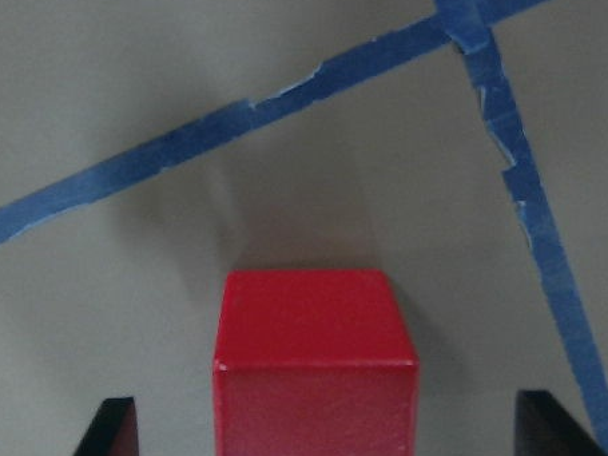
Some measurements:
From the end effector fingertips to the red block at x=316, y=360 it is 2 centimeters.
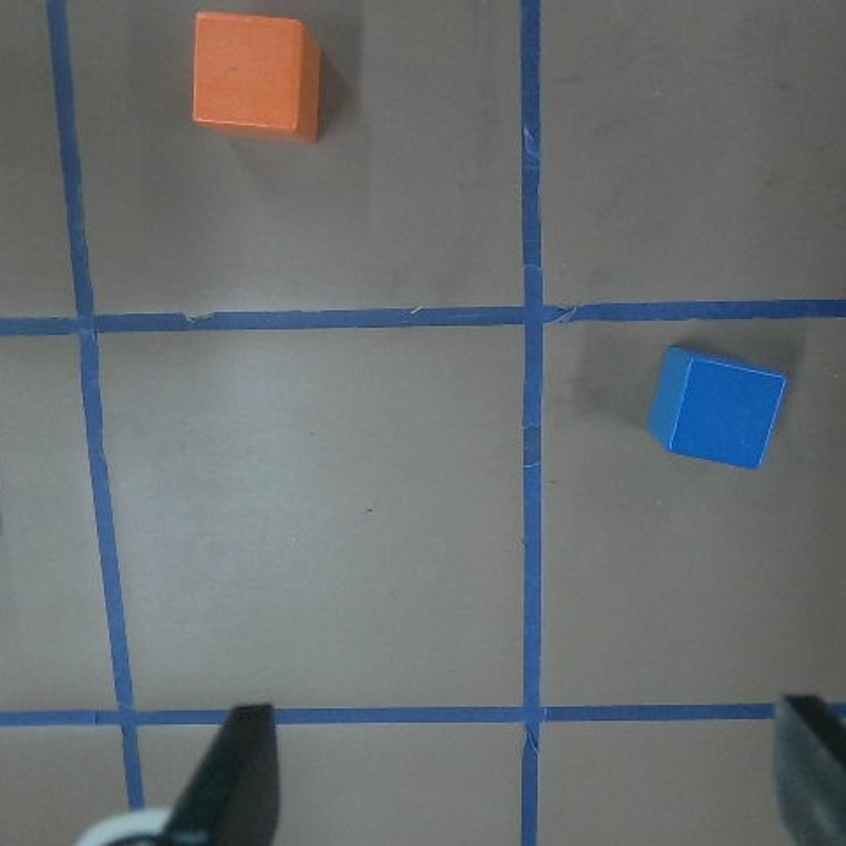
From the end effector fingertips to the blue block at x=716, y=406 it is 28 centimeters.
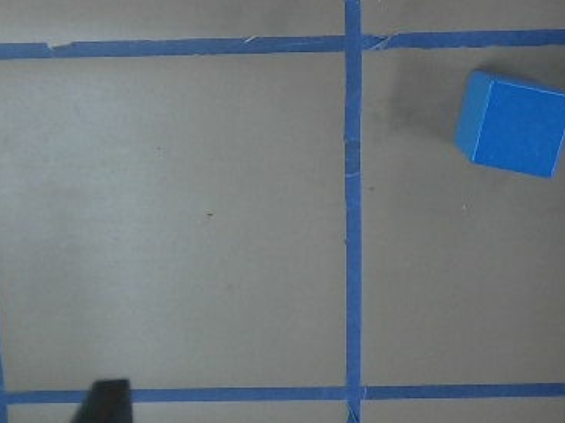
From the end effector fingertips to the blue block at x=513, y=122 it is 27 centimeters.
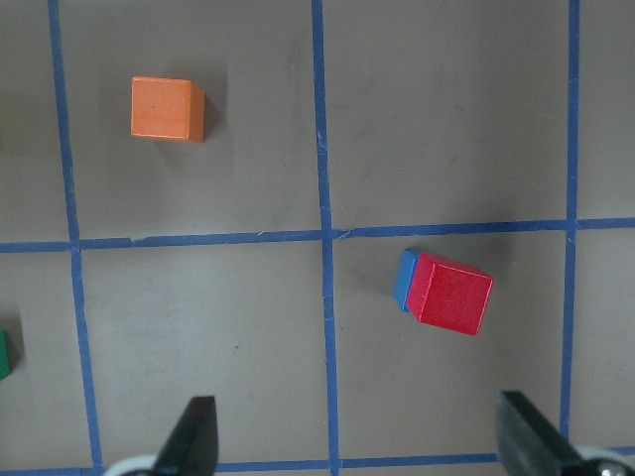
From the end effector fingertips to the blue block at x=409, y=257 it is 27 centimeters.
